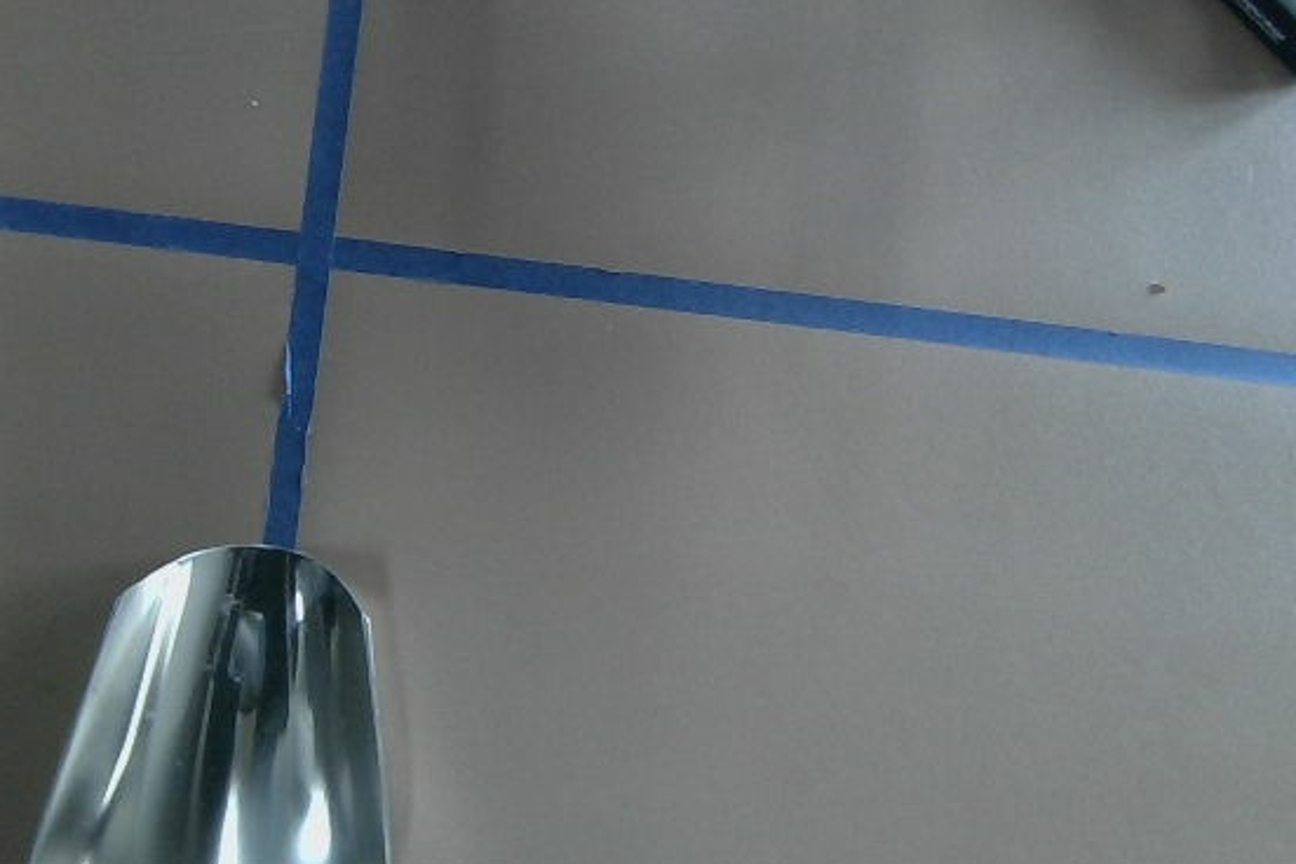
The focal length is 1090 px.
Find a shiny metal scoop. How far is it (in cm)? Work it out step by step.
Pixel: (212, 818)
Opposite edges: (66, 750), (379, 750)
Span in pixels = 379 - 66 = 313 px
Actual span: about 8.5 cm
Distance = focal length * actual span / span in pixels = 1090 * 8.5 / 313 = 29.6 cm
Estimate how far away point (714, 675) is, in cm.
33.2
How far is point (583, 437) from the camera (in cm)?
32.9
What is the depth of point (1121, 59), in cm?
33.8
